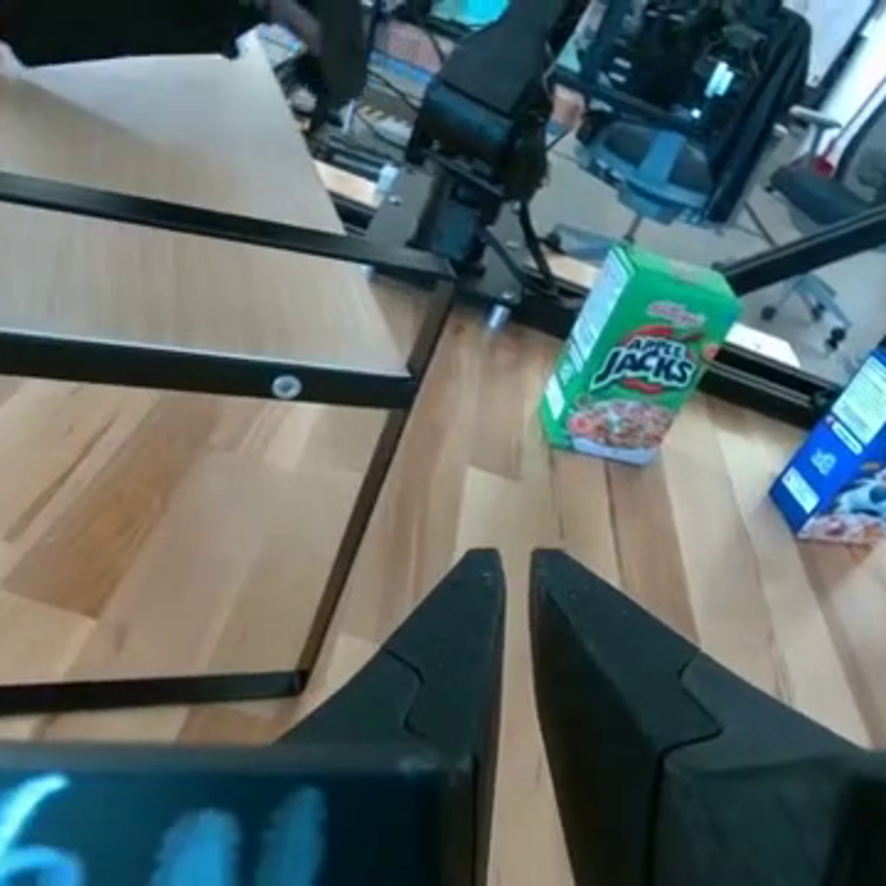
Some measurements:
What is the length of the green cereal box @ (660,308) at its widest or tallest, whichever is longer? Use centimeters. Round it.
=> 13
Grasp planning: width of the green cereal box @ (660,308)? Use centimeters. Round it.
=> 8
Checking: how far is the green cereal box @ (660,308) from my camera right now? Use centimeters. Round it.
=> 46
